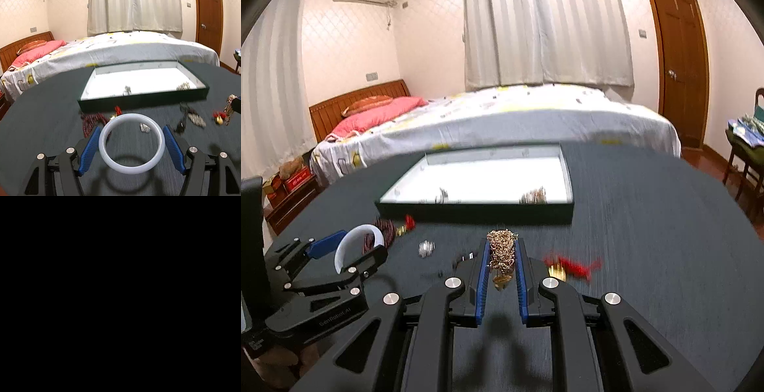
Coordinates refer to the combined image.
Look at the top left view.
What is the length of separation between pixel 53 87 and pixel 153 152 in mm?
445

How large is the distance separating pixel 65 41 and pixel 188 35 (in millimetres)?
2371

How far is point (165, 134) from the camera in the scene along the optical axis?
0.105 metres

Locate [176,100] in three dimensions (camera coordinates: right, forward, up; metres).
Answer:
(0.129, 0.238, -0.006)

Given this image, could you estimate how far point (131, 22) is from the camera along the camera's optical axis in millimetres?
1554

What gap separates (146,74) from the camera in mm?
374

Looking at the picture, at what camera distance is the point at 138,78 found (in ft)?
1.167

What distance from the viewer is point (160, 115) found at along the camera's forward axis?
0.218m

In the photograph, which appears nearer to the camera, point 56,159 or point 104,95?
point 56,159

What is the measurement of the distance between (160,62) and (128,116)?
0.340 metres

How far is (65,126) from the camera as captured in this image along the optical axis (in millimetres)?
225

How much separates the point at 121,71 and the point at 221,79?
1.375ft

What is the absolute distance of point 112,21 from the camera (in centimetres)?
154.4

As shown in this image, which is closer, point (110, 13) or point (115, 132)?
point (115, 132)

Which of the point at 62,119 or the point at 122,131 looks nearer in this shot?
the point at 122,131

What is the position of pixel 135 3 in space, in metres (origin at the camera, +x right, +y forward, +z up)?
(0.190, 1.361, 1.554)

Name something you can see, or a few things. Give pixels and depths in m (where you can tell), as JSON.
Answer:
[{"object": "small silver brooch", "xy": [145, 128]}, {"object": "dark pendant", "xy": [191, 118], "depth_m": 0.191}, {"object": "white jade bangle", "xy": [112, 161]}, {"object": "bed", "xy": [112, 49], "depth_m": 0.576}, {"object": "green jewelry tray", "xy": [143, 101], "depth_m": 0.237}]

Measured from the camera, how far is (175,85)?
0.978 ft
